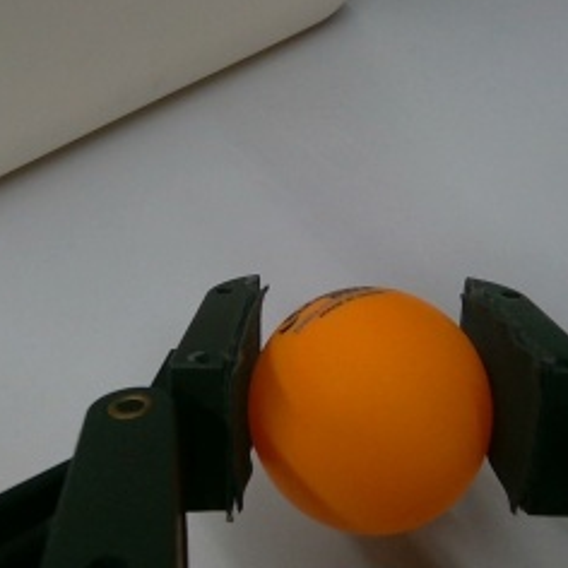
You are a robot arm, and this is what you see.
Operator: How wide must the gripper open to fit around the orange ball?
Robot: 3.5 cm
